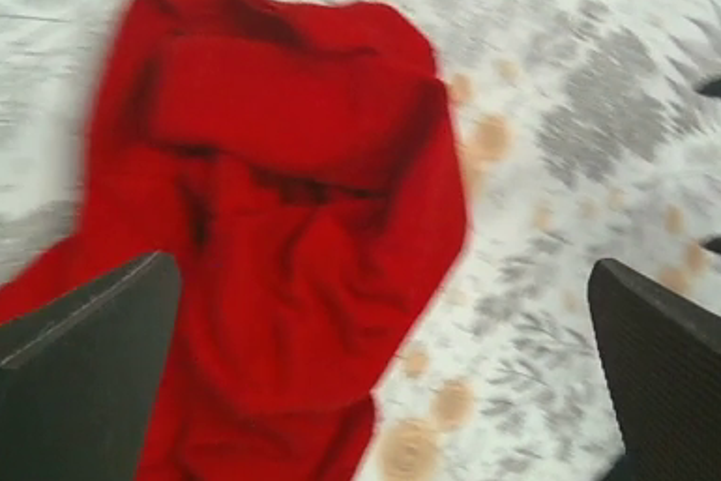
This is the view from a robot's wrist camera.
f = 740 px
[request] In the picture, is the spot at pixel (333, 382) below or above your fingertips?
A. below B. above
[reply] A. below
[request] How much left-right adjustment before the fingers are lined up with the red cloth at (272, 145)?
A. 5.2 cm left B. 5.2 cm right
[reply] A. 5.2 cm left
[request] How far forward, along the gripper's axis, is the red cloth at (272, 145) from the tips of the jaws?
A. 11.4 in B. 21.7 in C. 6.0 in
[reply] C. 6.0 in
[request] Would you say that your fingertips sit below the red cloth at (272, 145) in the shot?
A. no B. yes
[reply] B. yes
